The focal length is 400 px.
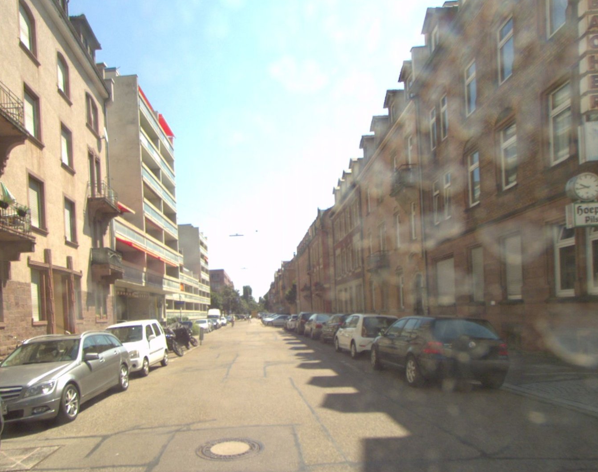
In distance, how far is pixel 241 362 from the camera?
13264 mm

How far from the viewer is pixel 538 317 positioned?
40.6 feet

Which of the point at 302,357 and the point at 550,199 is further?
the point at 302,357

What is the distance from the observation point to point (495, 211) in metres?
14.9

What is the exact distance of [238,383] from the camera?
908 cm

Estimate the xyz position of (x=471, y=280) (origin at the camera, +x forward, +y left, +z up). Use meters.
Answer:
(16.37, -6.42, -1.82)

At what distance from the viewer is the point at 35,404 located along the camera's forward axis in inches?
204

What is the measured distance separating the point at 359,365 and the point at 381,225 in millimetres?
17038

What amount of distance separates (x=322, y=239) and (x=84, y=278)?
3512cm

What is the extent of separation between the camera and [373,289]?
30496mm

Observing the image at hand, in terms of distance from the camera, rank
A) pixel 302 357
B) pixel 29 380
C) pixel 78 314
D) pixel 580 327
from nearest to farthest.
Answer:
pixel 29 380, pixel 580 327, pixel 302 357, pixel 78 314

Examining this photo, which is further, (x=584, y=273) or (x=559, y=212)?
(x=559, y=212)

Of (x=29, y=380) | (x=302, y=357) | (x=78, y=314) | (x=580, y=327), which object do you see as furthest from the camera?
(x=78, y=314)

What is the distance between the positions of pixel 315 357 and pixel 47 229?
39.0ft

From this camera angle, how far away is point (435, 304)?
1930 cm

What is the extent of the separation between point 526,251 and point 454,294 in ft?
16.8

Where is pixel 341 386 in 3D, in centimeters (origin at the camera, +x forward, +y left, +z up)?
(842, -88, -323)

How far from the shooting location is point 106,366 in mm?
7459

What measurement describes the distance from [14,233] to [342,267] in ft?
101

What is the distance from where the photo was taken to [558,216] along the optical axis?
470 inches

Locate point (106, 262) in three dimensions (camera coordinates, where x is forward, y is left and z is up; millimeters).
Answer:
(20275, 10135, -1352)

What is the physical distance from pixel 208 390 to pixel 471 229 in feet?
39.4
